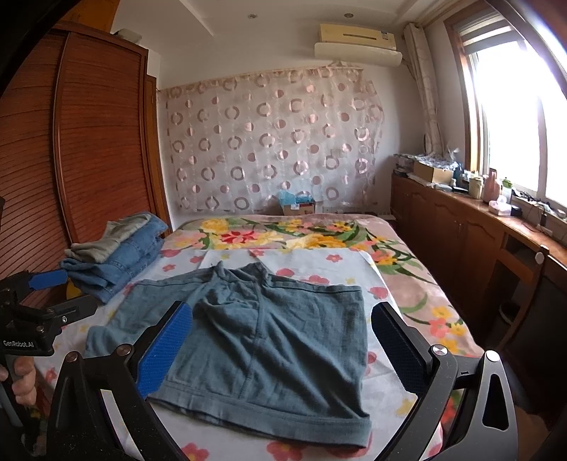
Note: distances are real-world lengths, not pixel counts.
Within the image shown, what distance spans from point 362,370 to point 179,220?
8.114 ft

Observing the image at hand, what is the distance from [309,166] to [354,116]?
0.675 meters

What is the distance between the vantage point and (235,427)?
0.471 ft

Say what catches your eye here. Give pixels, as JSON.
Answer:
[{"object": "wooden wardrobe", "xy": [88, 141]}, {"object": "long wooden cabinet", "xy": [478, 231]}]

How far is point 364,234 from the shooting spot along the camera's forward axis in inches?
46.66

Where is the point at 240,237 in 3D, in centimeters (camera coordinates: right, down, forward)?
(-21.6, -4.4, 119.0)

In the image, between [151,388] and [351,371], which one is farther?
[351,371]

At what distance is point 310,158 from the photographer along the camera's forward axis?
2007 mm

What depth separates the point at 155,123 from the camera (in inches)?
72.37

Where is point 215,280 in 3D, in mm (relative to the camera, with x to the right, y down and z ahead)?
(-103, 54, 345)

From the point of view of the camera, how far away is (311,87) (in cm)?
172.0

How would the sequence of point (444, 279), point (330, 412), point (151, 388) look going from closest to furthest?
point (151, 388) → point (330, 412) → point (444, 279)

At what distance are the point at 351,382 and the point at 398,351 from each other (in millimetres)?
127

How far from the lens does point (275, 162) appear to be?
2043 millimetres

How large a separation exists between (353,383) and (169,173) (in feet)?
8.103

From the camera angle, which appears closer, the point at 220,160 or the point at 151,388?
the point at 151,388

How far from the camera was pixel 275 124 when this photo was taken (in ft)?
6.210

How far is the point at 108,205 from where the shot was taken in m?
0.886
